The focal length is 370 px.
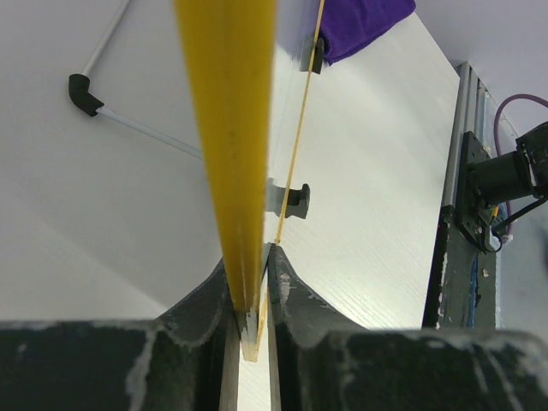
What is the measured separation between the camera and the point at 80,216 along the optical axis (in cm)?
19.4

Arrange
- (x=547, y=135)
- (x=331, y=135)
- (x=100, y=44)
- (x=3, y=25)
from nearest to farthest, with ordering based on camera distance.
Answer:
(x=3, y=25) < (x=100, y=44) < (x=331, y=135) < (x=547, y=135)

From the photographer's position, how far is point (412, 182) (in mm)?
433

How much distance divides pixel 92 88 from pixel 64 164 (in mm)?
54

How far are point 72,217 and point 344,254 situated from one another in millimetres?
216

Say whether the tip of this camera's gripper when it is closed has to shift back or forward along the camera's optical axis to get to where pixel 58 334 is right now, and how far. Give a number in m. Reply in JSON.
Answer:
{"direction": "back", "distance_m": 0.115}

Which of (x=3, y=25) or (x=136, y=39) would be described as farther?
(x=136, y=39)

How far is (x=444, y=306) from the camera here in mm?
399

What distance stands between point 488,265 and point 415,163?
17.0 cm

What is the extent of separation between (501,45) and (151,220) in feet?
2.382

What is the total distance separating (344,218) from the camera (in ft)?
1.103

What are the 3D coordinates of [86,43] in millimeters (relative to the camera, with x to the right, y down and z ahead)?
(-117, -101, 224)

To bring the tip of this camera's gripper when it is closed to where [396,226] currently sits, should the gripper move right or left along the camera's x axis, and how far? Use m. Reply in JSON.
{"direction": "right", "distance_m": 0.135}

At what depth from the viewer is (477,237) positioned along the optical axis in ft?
1.574

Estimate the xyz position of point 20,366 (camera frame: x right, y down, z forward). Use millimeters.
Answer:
(-23, 14, 32)

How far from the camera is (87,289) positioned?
186 mm

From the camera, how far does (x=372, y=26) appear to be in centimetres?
45.8

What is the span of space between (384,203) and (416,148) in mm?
123

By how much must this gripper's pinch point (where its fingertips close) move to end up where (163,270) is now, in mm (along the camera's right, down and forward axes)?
(-56, 19, 66)

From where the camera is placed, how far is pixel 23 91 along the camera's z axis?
0.193 m

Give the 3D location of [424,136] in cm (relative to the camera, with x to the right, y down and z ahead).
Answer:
(19.5, -9.0, 48.9)

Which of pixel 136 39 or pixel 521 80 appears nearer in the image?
pixel 136 39

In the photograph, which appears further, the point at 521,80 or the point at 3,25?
the point at 521,80

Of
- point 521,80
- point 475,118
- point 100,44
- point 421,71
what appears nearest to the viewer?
point 100,44

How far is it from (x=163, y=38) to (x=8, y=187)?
0.150 m

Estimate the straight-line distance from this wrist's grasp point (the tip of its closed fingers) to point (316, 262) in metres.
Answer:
0.156

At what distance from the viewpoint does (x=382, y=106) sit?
1.441ft
